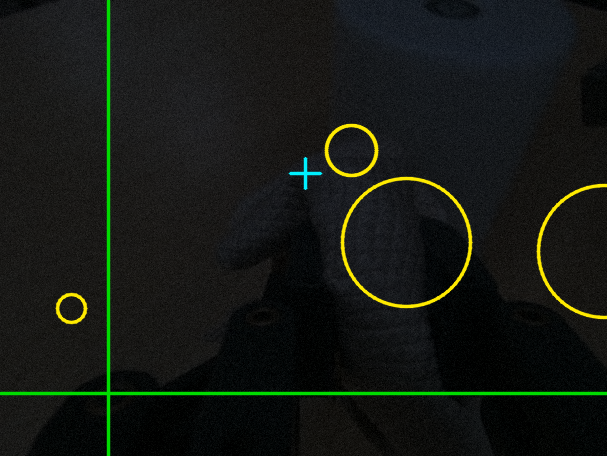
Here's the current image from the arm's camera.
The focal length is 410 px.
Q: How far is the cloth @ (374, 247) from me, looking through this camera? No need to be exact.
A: 8 centimeters
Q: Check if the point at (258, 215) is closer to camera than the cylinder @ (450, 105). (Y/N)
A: Y
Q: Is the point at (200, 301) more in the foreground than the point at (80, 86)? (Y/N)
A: Y
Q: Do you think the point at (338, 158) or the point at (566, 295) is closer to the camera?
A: The point at (338, 158)
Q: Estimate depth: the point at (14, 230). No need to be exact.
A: 23 centimeters
